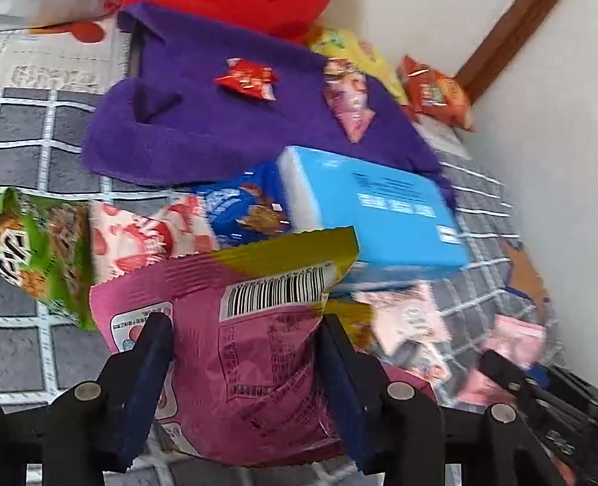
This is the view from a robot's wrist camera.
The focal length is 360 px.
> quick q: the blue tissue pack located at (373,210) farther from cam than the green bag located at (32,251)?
yes
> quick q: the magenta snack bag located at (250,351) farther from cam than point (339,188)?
no
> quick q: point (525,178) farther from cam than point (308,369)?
yes
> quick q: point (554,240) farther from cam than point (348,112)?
yes
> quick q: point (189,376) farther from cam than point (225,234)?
no
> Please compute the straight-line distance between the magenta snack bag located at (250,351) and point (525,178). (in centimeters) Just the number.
73.8
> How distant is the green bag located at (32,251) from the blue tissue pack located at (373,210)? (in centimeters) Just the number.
19.5
